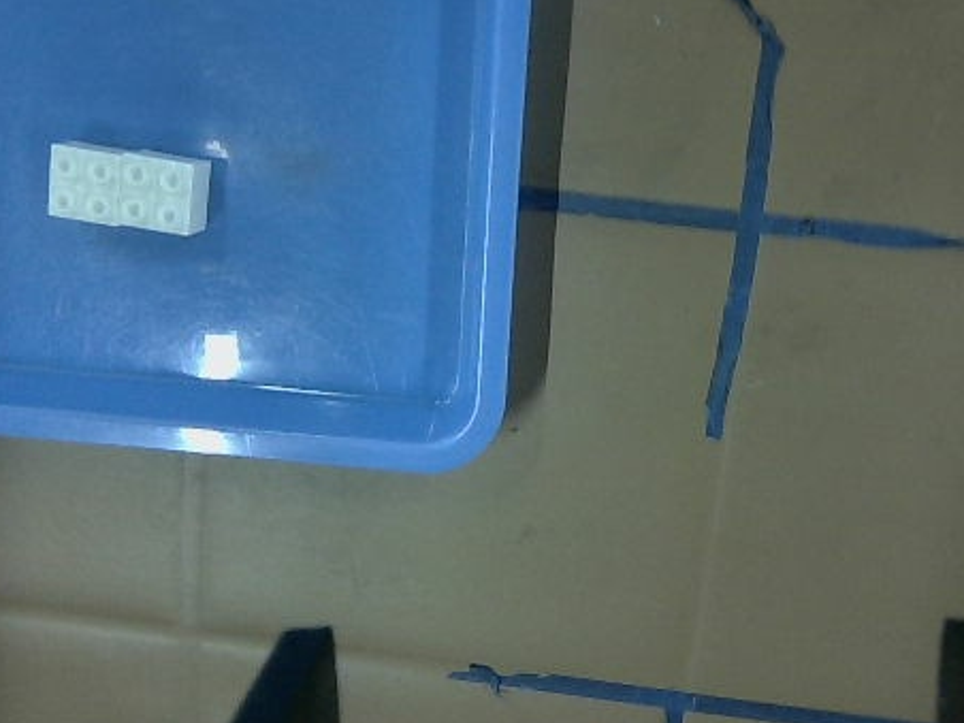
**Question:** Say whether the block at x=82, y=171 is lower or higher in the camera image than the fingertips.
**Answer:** The block at x=82, y=171 is higher in the camera image.

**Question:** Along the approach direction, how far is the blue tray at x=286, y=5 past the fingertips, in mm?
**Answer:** Close to 287 mm.

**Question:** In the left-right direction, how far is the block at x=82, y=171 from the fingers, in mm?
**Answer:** 221 mm to the left, roughly.

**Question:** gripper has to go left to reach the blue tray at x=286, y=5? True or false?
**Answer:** True

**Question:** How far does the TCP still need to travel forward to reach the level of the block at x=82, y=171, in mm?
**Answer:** Estimated 283 mm.

